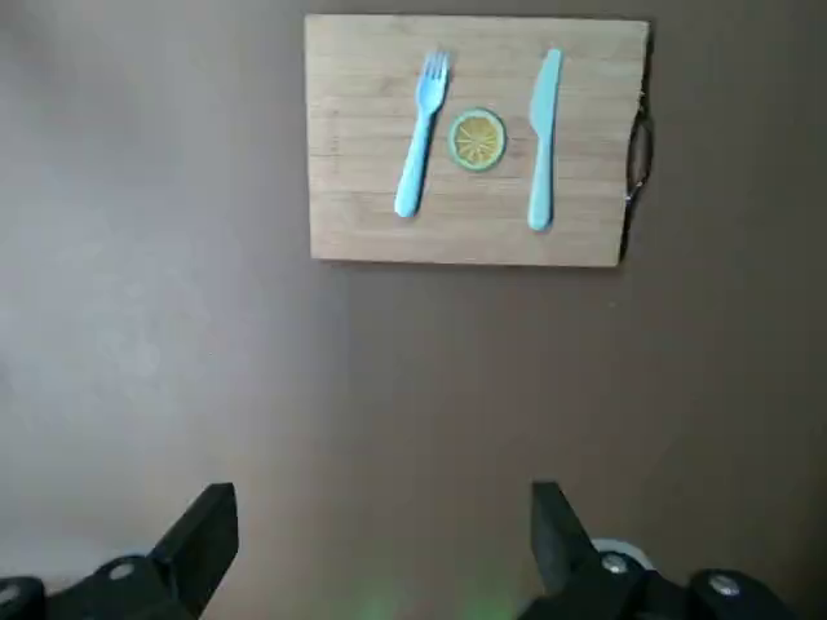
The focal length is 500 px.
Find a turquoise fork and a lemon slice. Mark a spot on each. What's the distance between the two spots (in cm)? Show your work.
Turquoise fork: at (419, 134), depth ≈ 50.2 cm
Lemon slice: at (480, 140), depth ≈ 50.4 cm
Offset across the image ≈ 6.1 cm
Depth offset = 50.4 - 50.2 = 0.2 cm
Distance = sqrt(offset across the image^2 + depth offset^2) = sqrt(6.1^2 + 0.2^2) = 6.1 cm
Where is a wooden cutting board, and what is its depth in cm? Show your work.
Position in the image: (362, 194)
Opposite edges: (307, 137), (632, 144)
Span in the image = sqrt((632 - 307)^2 + (144 - 137)^2) = 325 px
Physical span ≈ 33.3 cm
Distance = focal length * physical span / span in the image = 500 * 33.3 / 325 = 51.2 cm
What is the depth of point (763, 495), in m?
0.62
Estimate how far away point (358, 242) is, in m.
0.54
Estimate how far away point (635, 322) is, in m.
0.56
